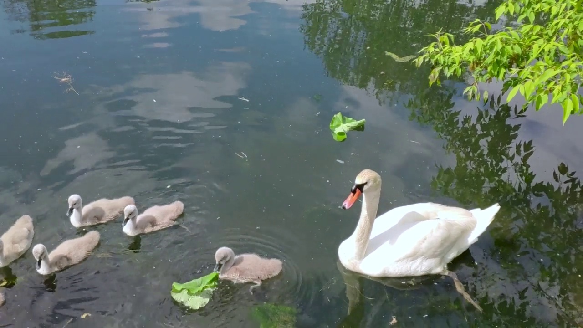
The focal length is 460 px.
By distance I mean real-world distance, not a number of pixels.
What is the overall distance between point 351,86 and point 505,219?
11.9 feet

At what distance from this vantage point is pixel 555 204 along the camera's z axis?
5.94 meters

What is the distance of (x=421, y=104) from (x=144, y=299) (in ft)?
17.8

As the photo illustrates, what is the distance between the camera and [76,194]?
18.6 feet

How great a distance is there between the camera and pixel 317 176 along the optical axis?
6.11 metres

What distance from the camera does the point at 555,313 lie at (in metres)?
4.51

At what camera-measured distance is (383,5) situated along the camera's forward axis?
11961 mm

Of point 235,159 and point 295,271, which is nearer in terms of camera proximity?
point 295,271

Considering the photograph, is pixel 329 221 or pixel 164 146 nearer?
pixel 329 221

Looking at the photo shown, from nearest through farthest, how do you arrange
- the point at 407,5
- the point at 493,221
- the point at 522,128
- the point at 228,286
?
1. the point at 228,286
2. the point at 493,221
3. the point at 522,128
4. the point at 407,5

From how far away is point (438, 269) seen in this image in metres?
4.82

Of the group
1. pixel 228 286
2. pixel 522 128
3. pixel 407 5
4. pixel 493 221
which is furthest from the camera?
pixel 407 5

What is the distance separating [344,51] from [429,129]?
3.08 metres

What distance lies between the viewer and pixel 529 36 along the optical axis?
5141 mm

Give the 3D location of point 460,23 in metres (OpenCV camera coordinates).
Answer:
(3.94, -3.27, 10.79)

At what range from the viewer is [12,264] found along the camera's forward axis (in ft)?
16.0

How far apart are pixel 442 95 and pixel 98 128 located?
18.5ft

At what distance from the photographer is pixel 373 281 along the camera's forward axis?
4.83 metres

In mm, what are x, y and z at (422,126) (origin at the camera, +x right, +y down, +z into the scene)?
(2053, -580, 7246)

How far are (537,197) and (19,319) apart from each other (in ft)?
19.9

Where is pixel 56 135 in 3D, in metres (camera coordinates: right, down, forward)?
(-3.30, -0.40, 6.53)

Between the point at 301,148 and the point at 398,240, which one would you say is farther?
the point at 301,148

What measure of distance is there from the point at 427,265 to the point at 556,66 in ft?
7.32
